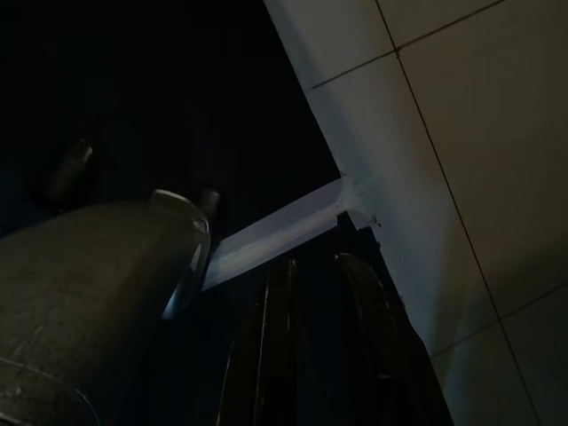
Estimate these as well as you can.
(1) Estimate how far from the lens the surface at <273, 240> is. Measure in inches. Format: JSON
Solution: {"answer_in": 25.5}
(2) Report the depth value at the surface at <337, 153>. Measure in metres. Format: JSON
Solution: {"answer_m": 0.649}
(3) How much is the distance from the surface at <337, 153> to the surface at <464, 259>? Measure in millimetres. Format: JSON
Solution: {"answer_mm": 359}
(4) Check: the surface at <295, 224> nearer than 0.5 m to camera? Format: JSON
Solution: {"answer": false}
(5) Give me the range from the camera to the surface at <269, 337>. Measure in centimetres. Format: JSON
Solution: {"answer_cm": 7.3}
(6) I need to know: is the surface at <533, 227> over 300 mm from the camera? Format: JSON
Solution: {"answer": true}
